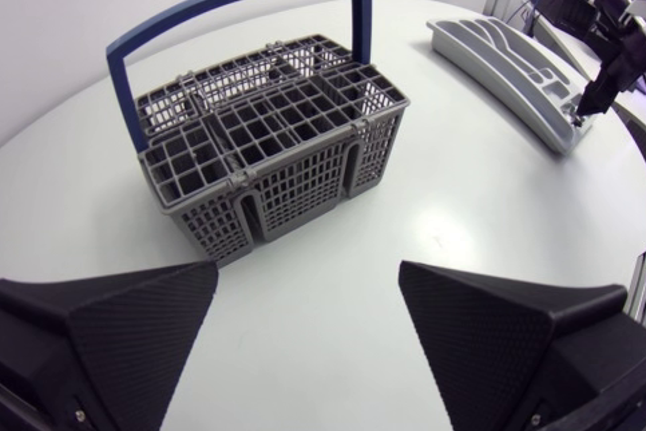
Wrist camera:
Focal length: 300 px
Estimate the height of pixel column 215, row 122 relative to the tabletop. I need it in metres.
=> about 0.118 m
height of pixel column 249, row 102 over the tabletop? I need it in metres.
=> about 0.121 m
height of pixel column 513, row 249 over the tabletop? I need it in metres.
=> about 0.000 m
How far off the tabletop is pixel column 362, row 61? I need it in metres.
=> about 0.124 m
